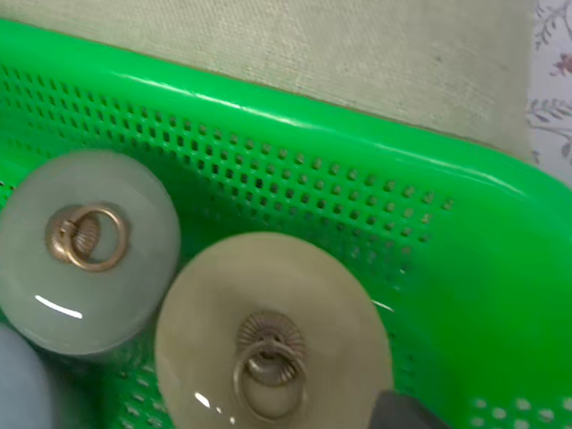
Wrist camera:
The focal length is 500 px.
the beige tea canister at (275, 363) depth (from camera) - 17.1 cm.
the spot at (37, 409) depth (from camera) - 16.7 cm.
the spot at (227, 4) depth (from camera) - 21.6 cm.
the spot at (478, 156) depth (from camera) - 21.5 cm.
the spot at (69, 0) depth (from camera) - 21.4 cm.
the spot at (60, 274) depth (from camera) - 17.9 cm.
